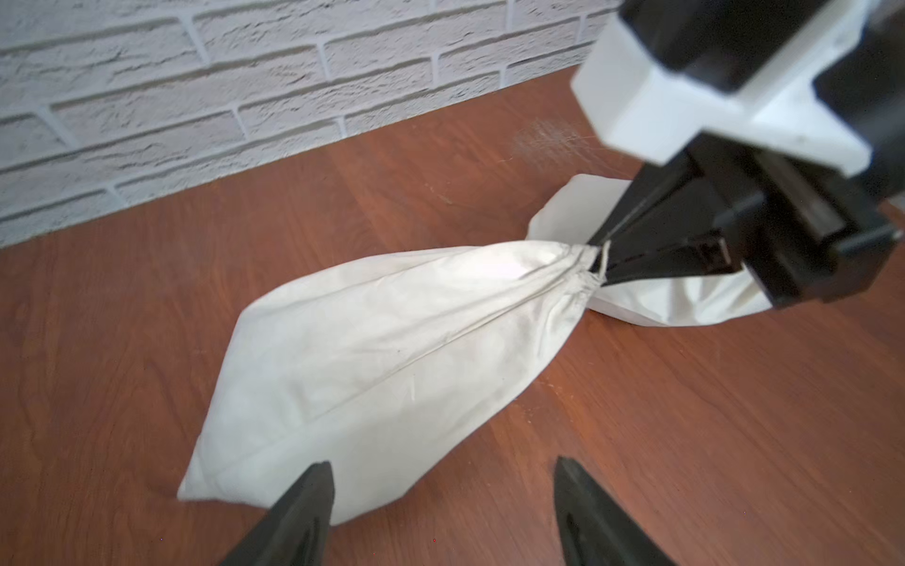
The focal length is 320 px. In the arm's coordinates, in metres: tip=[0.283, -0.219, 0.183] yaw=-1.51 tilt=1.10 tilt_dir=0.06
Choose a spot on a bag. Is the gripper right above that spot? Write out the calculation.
Bag: pixel (677, 301)
Going straight down, the gripper lands at: (450, 512)
Offset right in the image ≈ 0.180 m
Offset up in the image ≈ 0.123 m
Image right, in the arm's axes = (cos(yaw), sin(yaw)) = (cos(-1.51), sin(-1.51)) = (0.061, -0.998)
Image up, in the arm's axes = (-sin(yaw), cos(yaw)) = (0.998, 0.061)
Move = offset right × image right + offset up × image up = 0.180 × (0.061, -0.998) + 0.123 × (0.998, 0.061) = (0.134, -0.172) m
New position = tip + move = (0.283, -0.219) + (0.134, -0.172) = (0.417, -0.391) m
Length of the move = √(0.134² + (-0.172)²) = 0.218 m
Lined up (within 0.02 m)? 0.218 ≥ 0.02, so no
